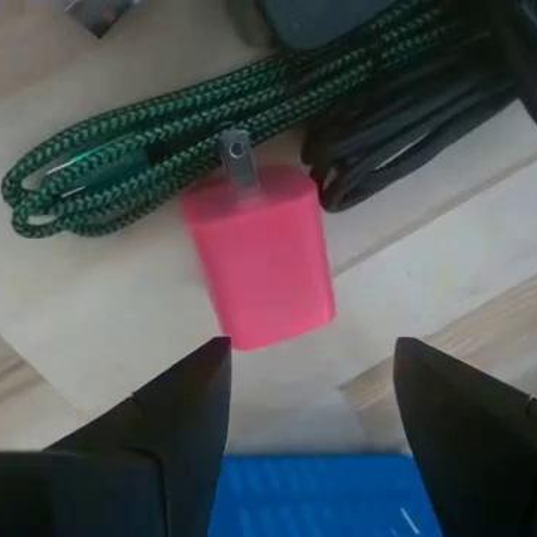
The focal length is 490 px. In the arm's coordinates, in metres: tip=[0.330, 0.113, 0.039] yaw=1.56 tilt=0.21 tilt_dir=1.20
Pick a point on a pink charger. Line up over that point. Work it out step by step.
Pink charger: at (258, 261)
Going straight down, the gripper lands at: (294, 314)
Error right in the image ≈ -0.009 m
Error up in the image ≈ 0.015 m
Image right, in the arm's axes = (cos(yaw), sin(yaw)) = (cos(1.56), sin(1.56)) = (0.011, 1.000)
Image up, in the arm's axes = (-sin(yaw), cos(yaw)) = (-1.000, 0.011)
Move = error right · image right + error up · image up = -0.009 · (0.011, 1.000) + 0.015 · (-1.000, 0.011) = (-0.015, -0.009) m
Goal = tip + move = (0.330, 0.113) + (-0.015, -0.009) = (0.315, 0.104) m
Length of the move = √((-0.015)² + (-0.009)²) = 0.017 m
Lined up already (within 0.02 m)? 0.017 < 0.02, so yes
